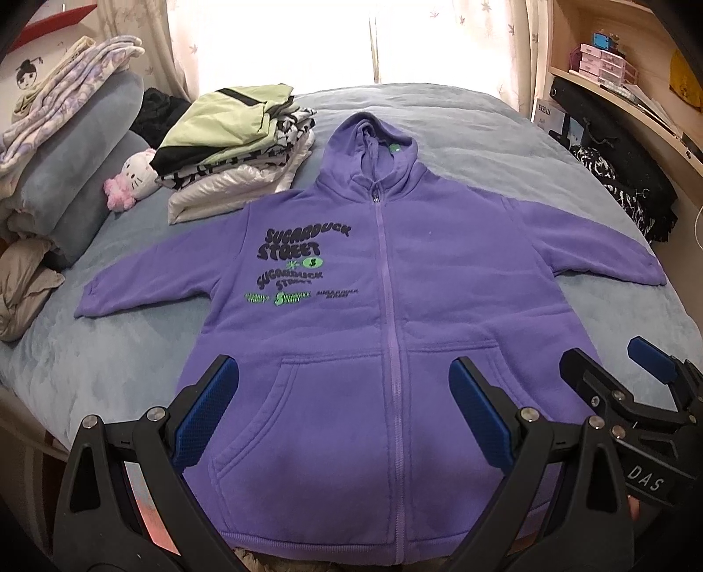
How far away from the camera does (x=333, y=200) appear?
20.09 inches

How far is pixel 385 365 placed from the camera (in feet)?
0.924

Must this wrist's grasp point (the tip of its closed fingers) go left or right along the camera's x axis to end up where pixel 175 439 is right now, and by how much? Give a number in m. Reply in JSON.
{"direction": "left", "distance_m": 0.049}

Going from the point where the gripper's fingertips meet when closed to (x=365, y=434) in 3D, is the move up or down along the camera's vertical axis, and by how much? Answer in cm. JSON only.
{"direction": "down", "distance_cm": 11.6}

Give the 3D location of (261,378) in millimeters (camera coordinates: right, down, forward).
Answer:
(-99, 117, 293)

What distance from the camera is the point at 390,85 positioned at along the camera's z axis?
113.6 centimetres

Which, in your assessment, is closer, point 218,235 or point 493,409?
point 493,409

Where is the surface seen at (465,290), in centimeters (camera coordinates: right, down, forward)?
(16.8, 1.6, 35.5)

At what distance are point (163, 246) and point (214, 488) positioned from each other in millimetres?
508

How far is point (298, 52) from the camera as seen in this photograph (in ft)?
3.680

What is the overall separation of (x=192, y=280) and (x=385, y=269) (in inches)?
13.06

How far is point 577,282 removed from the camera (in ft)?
1.128

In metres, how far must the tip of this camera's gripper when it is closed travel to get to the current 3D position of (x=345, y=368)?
0.170

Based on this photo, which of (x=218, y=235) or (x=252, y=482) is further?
(x=218, y=235)

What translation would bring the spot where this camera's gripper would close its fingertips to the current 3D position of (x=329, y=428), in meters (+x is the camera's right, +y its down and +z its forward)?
(-0.016, 0.114, 0.111)

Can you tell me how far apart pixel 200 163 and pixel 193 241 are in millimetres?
169

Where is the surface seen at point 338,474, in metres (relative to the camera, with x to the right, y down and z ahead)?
(-0.006, 0.182, 0.206)

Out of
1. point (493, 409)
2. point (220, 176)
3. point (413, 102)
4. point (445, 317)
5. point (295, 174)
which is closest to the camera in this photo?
point (493, 409)

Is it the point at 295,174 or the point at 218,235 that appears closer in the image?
the point at 218,235

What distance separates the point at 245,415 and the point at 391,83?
1.537 meters

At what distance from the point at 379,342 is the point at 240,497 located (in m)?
0.236

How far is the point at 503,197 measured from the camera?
1.625 feet

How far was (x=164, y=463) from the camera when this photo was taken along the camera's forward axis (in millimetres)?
45

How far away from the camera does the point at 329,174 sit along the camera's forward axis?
541 millimetres

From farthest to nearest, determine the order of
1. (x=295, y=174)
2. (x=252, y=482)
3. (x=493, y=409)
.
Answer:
(x=295, y=174), (x=252, y=482), (x=493, y=409)

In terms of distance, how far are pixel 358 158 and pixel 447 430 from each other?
56.3 centimetres

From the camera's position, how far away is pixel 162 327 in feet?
1.203
